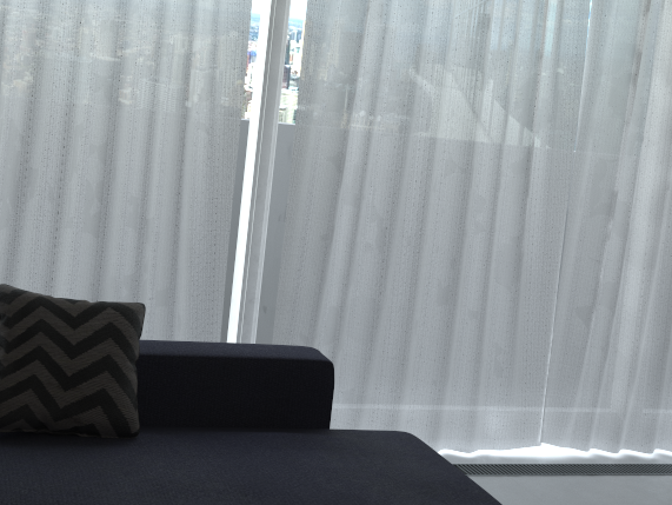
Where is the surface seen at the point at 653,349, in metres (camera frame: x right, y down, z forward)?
(1.25, 0.37, 4.25)

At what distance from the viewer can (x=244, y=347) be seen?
3086 millimetres

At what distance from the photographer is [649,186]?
13.6 feet

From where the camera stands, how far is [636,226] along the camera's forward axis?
13.7 ft

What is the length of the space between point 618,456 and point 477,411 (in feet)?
2.17

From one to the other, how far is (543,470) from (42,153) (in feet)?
7.01

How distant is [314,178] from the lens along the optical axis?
366 cm

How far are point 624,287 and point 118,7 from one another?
2.24 m

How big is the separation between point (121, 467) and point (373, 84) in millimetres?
1725

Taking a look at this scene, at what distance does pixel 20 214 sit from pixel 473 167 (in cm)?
161

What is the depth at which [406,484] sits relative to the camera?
2708 millimetres

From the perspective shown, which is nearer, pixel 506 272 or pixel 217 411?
pixel 217 411

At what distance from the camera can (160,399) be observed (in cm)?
294

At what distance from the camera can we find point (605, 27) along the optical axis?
393cm

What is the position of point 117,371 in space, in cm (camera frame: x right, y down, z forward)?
(-58, 31, 273)

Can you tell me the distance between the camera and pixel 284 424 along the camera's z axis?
3.09m

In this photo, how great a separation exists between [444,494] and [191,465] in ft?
2.11

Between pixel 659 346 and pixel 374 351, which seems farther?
pixel 659 346

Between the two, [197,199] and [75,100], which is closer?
[75,100]

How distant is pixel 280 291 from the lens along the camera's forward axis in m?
3.65

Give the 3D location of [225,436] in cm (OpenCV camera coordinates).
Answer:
(-30, 50, 286)

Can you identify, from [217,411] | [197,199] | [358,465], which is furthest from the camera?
[197,199]

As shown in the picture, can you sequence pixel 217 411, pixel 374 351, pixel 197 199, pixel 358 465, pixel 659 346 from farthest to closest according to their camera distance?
1. pixel 659 346
2. pixel 374 351
3. pixel 197 199
4. pixel 217 411
5. pixel 358 465
